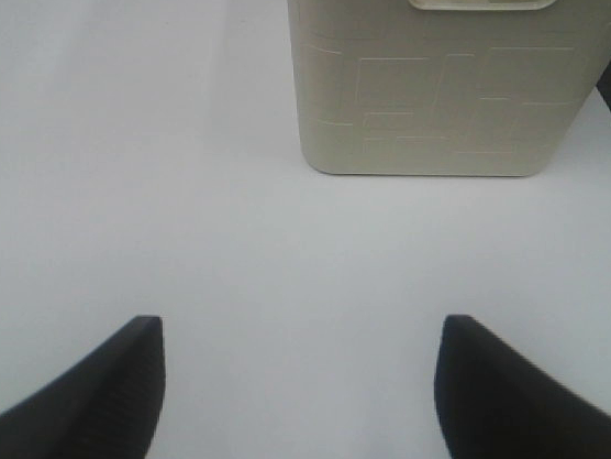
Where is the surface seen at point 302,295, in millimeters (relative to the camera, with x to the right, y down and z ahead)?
(-2, 49, 409)

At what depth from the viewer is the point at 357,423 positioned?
14.07 inches

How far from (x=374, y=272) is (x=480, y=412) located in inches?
12.71

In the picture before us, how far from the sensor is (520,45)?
34.9 centimetres

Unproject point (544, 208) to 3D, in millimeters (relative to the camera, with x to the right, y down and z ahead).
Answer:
(196, -17, 457)

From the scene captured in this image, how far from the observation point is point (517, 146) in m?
0.431

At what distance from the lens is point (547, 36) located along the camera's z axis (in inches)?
13.49

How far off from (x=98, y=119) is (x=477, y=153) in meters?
0.340

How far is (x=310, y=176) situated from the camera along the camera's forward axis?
1.563 ft

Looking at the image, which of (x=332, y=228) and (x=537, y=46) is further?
(x=332, y=228)

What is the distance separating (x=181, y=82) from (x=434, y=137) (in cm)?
26.6

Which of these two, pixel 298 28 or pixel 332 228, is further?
pixel 332 228

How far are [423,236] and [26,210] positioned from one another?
0.318 m

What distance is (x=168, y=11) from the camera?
62.2 cm

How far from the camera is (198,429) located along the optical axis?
0.353 meters

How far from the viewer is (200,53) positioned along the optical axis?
57.7 centimetres

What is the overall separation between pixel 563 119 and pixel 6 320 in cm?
42.2

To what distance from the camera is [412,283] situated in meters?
0.415

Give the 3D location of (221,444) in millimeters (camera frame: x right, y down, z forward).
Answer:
(-52, 133, 348)

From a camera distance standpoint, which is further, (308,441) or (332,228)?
(332,228)

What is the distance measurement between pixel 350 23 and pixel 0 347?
1.024 ft
